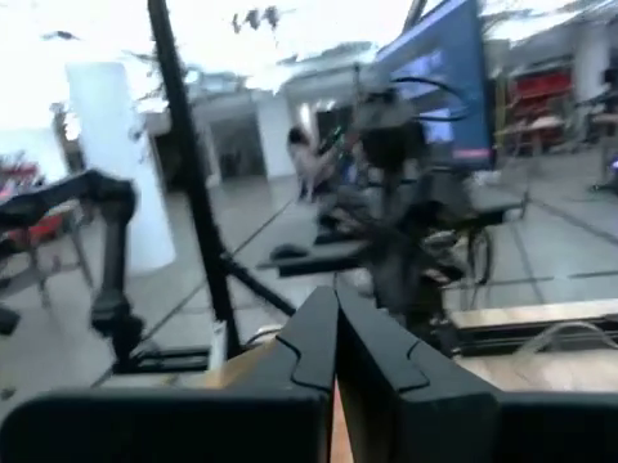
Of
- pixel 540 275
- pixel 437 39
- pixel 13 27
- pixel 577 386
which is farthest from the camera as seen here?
pixel 13 27

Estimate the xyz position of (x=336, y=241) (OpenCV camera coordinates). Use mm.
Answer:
(87, 31, 1353)

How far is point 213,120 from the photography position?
5.05 meters

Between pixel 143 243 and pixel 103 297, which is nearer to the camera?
pixel 103 297

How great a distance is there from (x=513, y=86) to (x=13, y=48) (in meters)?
5.31

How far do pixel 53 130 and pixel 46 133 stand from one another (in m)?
0.07

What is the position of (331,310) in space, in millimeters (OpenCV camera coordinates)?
(5, 17, 89)

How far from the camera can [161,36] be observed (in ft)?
2.22

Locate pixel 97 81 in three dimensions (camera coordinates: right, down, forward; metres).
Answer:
(-1.733, -1.225, 3.365)

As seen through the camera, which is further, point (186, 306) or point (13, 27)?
point (13, 27)

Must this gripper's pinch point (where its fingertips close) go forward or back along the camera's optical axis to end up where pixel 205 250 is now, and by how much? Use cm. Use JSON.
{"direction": "forward", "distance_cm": 64.7}

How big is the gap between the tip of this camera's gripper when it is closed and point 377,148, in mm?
369

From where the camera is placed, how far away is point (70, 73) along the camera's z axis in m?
3.26

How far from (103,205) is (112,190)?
0.04 m

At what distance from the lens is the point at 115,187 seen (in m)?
0.81

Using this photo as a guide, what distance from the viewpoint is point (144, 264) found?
3.91 meters

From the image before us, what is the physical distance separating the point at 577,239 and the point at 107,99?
3.98 m

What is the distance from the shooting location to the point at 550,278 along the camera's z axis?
2.78 m

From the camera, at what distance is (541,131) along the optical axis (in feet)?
17.19

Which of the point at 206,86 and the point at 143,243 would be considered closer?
the point at 143,243

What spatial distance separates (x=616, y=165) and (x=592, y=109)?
105.1cm

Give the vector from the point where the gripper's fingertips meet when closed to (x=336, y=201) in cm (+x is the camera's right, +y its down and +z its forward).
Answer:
(2.0, -5.0, 31.9)

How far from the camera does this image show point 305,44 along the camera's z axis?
4924 mm

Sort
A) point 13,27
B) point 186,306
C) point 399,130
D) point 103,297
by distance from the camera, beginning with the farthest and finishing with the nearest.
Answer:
point 13,27
point 186,306
point 103,297
point 399,130

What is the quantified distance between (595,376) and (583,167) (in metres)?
5.51

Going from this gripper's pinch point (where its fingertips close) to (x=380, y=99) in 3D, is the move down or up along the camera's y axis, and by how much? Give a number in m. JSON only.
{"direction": "up", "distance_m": 0.158}

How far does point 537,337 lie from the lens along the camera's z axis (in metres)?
0.74
